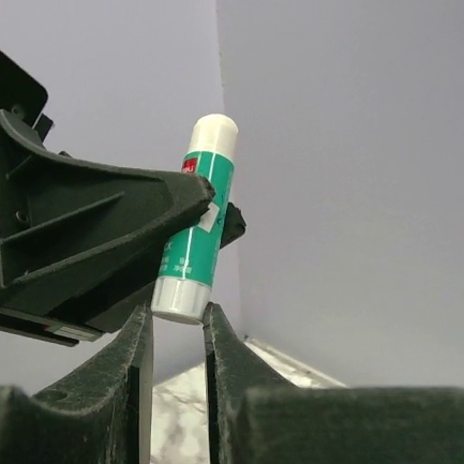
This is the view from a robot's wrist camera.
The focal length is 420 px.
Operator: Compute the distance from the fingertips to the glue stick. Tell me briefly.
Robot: 15 mm, roughly.
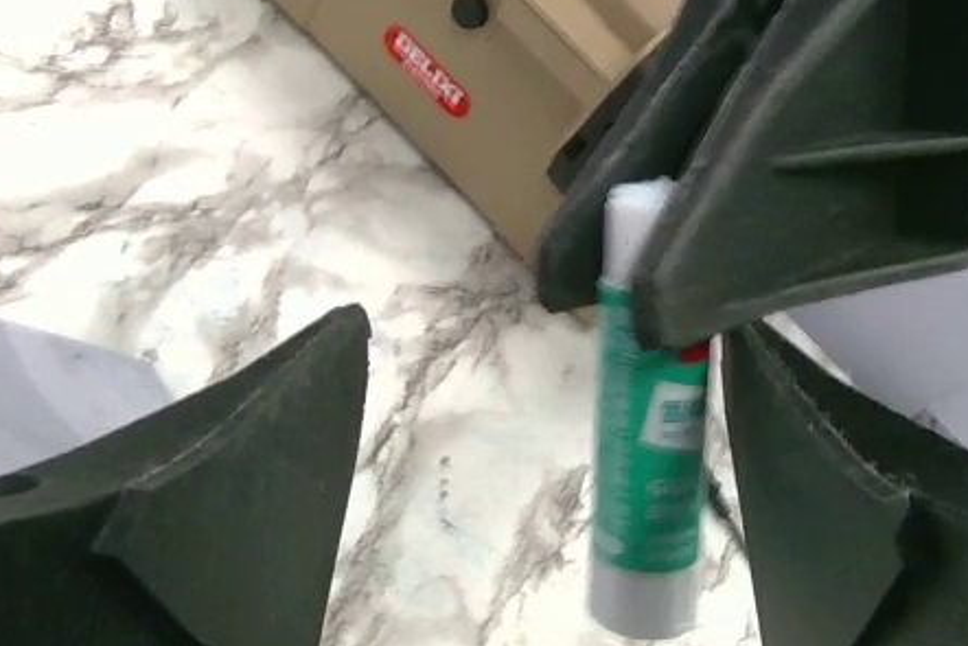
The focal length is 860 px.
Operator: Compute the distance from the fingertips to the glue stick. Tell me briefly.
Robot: 24 mm, roughly.
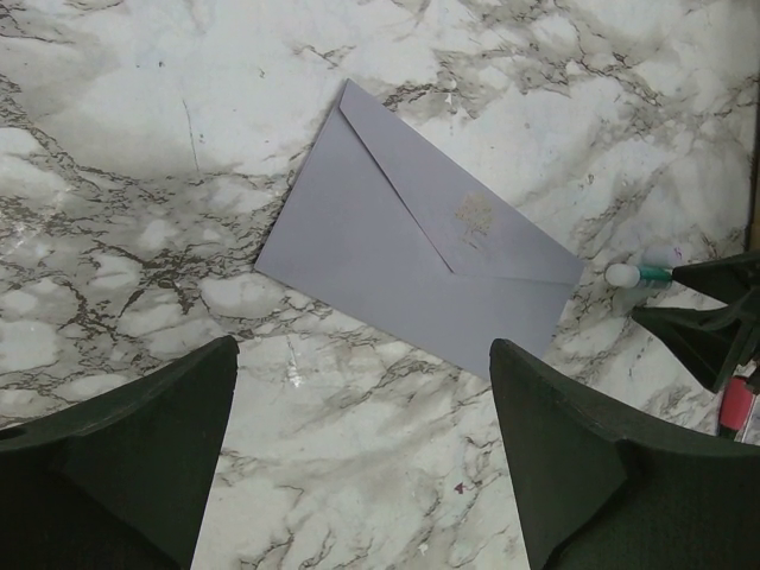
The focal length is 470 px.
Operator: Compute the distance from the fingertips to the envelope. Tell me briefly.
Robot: 129 mm, roughly.
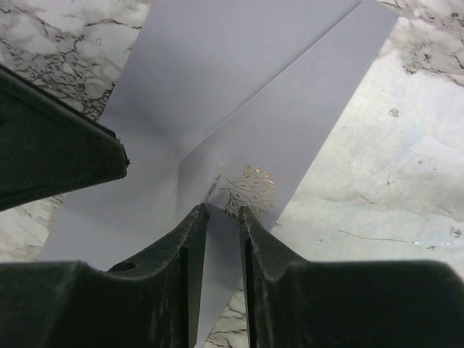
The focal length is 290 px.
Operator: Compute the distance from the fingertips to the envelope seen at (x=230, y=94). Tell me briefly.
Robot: 62 mm, roughly.
